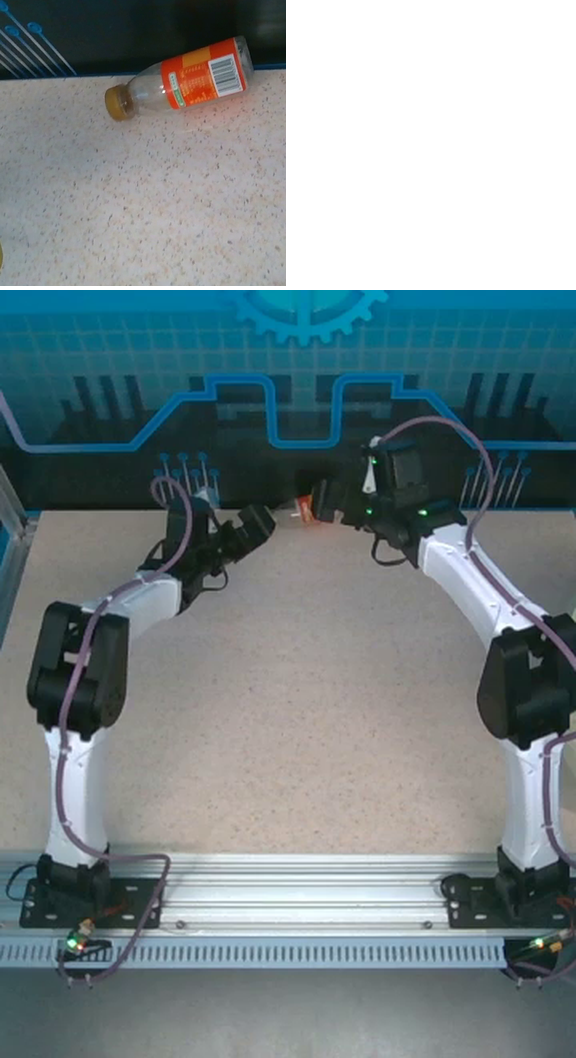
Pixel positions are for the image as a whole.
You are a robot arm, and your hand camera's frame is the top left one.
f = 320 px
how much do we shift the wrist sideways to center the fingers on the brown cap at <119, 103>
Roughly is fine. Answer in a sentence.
It's 4 cm left.

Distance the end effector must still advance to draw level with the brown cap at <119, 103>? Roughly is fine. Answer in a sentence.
I'd say 25 cm.

